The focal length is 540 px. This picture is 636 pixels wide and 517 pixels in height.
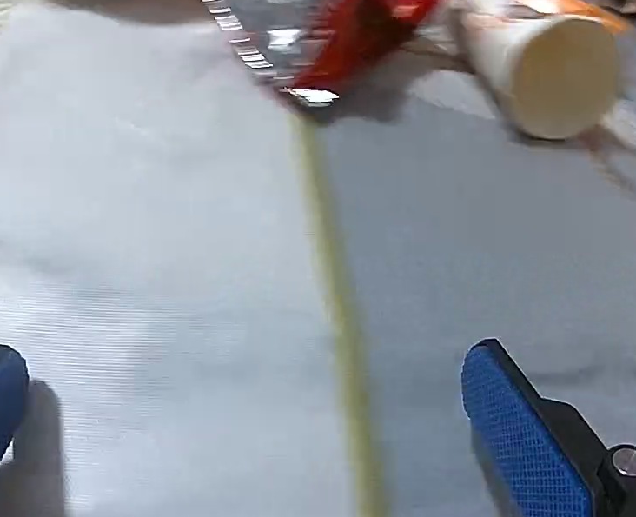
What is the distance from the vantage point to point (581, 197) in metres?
0.212

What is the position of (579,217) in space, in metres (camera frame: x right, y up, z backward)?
(0.109, 0.014, -0.203)

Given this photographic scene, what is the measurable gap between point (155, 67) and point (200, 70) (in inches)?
0.72

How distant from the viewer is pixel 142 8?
225 mm

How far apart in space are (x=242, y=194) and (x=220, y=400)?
0.069 meters

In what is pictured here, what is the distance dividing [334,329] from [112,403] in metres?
0.061

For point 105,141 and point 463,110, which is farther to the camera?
point 463,110

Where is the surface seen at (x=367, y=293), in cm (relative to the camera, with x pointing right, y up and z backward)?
(1.4, -1.0, -15.4)

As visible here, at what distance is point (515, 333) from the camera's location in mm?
157

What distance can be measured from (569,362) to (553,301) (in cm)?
2.3

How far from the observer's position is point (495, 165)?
0.209 m

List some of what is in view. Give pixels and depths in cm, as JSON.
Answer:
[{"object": "tipped paper cup", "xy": [550, 63], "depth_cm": 20.3}, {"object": "pale blue tablecloth", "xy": [159, 250], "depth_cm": 14.5}]

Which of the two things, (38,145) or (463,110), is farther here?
(463,110)

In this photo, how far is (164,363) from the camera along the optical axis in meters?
0.125

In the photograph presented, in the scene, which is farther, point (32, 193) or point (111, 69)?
point (111, 69)

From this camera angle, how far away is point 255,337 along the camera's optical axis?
13.6 cm

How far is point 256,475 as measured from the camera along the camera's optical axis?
11.3 cm

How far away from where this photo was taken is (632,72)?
33.5cm
